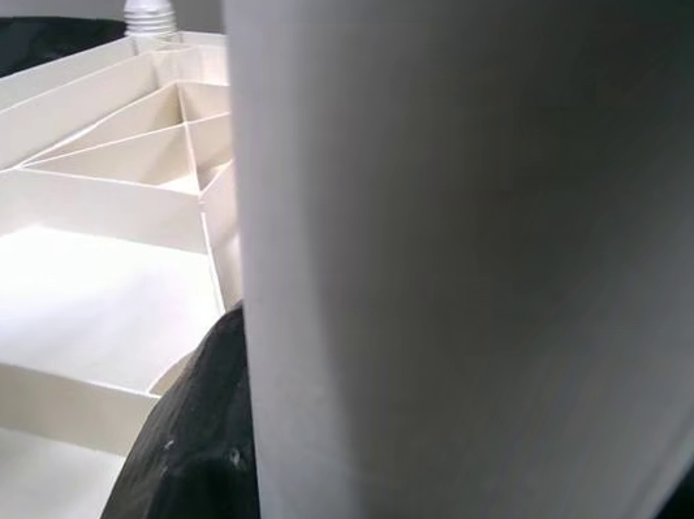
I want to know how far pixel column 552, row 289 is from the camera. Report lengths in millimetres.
49
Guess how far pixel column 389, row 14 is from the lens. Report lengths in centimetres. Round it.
4
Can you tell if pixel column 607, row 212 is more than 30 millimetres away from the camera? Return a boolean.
True
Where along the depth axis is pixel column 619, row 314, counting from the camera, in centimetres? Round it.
5
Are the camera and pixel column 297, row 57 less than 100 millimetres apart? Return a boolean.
True
